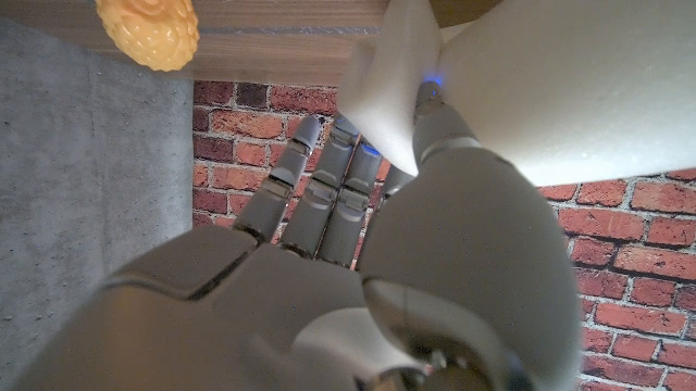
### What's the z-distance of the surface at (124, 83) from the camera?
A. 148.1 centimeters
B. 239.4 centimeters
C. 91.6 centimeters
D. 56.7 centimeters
D.

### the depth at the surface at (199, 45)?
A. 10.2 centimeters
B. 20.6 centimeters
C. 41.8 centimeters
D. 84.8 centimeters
C.

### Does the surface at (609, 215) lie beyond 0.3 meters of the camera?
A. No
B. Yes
B.

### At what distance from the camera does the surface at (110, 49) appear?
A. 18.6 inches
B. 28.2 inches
A.

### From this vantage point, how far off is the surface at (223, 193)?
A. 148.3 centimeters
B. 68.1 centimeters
B.

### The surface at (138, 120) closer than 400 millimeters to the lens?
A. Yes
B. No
B.

